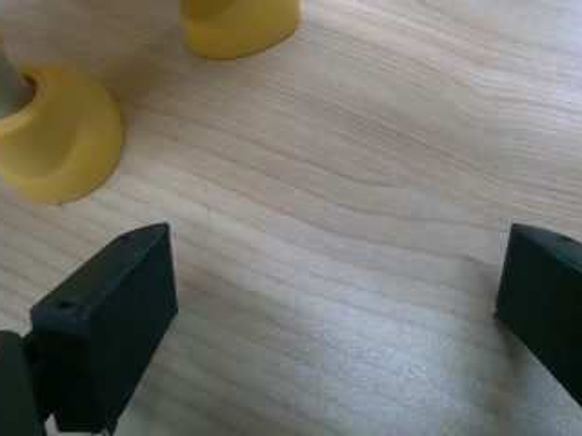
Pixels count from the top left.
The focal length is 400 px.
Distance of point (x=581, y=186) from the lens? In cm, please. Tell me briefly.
The depth is 12 cm.
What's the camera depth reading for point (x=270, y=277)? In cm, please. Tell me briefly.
About 11 cm from the camera.
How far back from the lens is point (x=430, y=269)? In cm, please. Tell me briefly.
I'd say 10 cm.
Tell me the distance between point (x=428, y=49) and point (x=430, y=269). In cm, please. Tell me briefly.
I get 9 cm.
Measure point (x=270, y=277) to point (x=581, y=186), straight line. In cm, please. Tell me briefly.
About 10 cm.
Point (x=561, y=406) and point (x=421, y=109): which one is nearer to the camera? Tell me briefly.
Should be point (x=561, y=406).
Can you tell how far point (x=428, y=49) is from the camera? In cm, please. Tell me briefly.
It's about 15 cm away.
